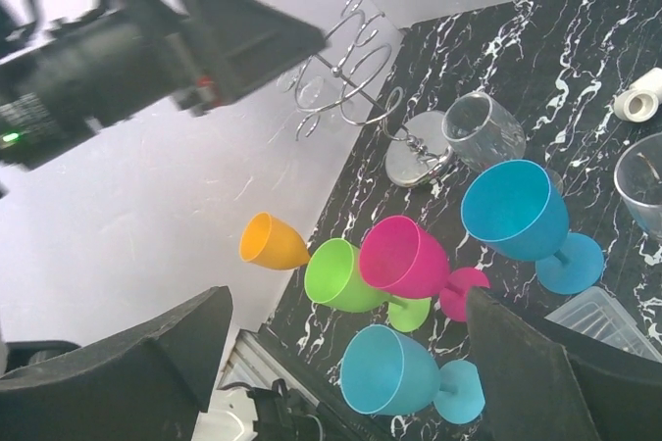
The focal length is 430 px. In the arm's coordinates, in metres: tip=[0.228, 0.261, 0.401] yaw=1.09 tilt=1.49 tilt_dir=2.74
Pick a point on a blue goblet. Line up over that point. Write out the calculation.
Blue goblet: at (515, 213)
Spot straight below the gripper: (635, 428)
Offset right in the picture ≈ -0.019 m
Offset up in the picture ≈ 0.196 m
Picture right, in the arm's axes = (cos(yaw), sin(yaw)) = (cos(1.09), sin(1.09)) = (0.462, 0.887)
Picture up, in the arm's axes = (-sin(yaw), cos(yaw)) = (-0.887, 0.462)
Move = offset right × picture right + offset up × picture up = -0.019 × (0.462, 0.887) + 0.196 × (-0.887, 0.462) = (-0.183, 0.074) m
Target = tip + move = (0.228, 0.261) + (-0.183, 0.074) = (0.045, 0.335) m
Length of the move = √((-0.183)² + 0.074²) = 0.197 m
Lined up to begin with (within 0.02 m)? 0.197 ≥ 0.02, so no
